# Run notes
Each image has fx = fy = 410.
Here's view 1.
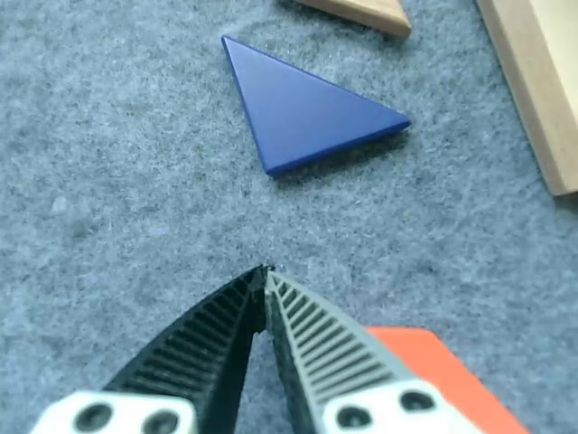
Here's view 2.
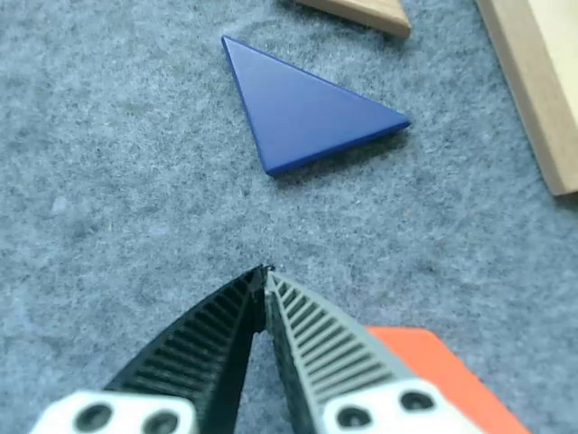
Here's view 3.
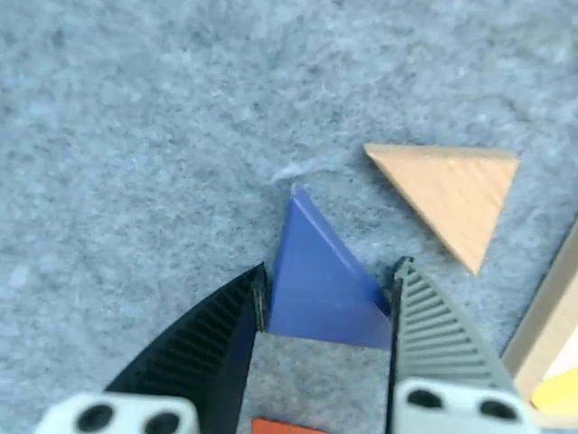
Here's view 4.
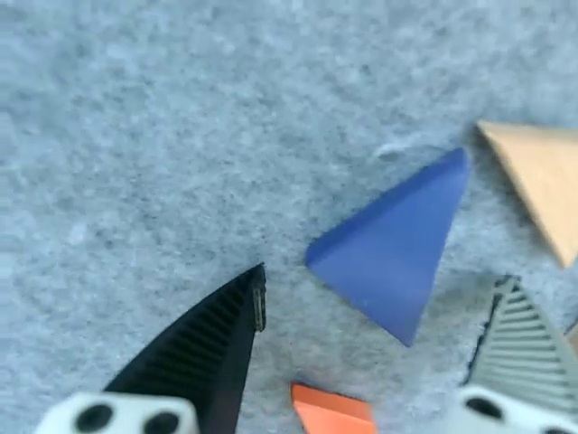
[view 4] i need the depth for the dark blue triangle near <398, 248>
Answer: About 4.0 in from the camera.
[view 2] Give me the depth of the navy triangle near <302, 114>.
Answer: Its depth is about 4.9 in.
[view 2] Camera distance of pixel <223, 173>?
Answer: Looks like 5.4 in.
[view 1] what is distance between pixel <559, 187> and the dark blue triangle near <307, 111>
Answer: It's about 3.0 in.
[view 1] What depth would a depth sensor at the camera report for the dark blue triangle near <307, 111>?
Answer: I'd say 4.9 in.
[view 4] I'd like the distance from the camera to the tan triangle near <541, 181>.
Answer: The tan triangle near <541, 181> sits about 3.4 in away.
